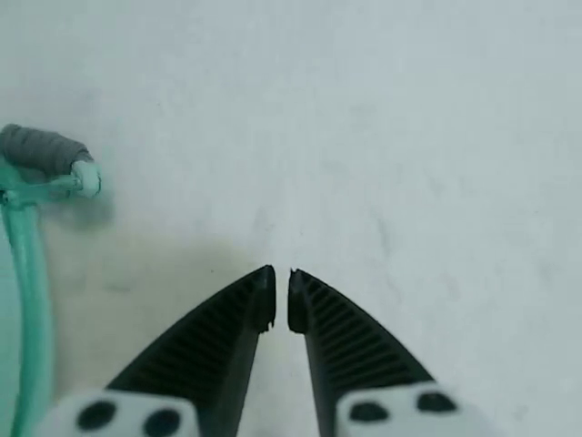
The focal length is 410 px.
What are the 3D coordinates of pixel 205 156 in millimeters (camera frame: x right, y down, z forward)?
(-44, -29, 191)

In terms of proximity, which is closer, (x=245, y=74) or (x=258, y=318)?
(x=258, y=318)

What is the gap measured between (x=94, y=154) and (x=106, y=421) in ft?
0.490

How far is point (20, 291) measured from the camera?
166 millimetres

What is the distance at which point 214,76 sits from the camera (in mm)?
194

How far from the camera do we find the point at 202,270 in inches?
7.18

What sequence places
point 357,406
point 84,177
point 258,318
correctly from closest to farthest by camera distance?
point 357,406 → point 258,318 → point 84,177

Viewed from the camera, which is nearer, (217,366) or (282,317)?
(217,366)

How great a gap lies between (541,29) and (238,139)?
0.510ft

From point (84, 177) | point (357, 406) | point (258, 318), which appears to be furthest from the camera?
point (84, 177)

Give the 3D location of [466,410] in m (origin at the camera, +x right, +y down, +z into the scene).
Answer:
(0.031, 0.036, 0.077)

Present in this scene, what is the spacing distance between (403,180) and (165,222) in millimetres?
110

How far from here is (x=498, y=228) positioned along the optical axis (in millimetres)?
188

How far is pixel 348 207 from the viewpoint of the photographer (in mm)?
188

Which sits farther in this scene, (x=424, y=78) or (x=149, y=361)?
(x=424, y=78)

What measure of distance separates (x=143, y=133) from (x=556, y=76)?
0.197 m

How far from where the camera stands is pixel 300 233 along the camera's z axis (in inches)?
7.32

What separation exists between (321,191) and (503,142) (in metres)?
0.087

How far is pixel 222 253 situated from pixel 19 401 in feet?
0.312

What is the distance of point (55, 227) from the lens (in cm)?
18.6

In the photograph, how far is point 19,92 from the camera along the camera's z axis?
7.59 inches

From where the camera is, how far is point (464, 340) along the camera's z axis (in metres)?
0.181

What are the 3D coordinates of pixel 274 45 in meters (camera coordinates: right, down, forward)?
(-0.012, -0.082, 0.195)
